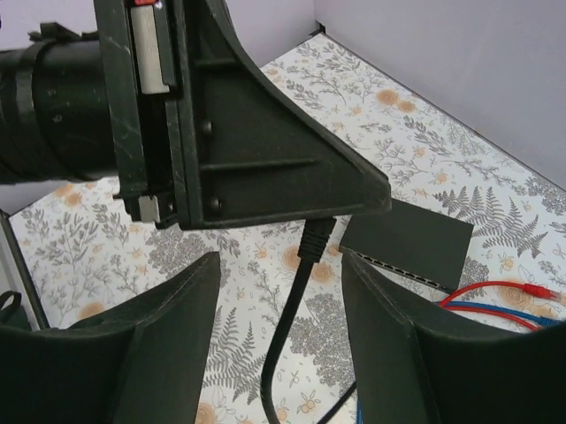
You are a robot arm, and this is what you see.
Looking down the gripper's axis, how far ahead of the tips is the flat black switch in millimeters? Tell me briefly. 198mm more.
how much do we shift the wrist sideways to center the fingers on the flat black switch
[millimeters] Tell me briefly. 171mm to the right.
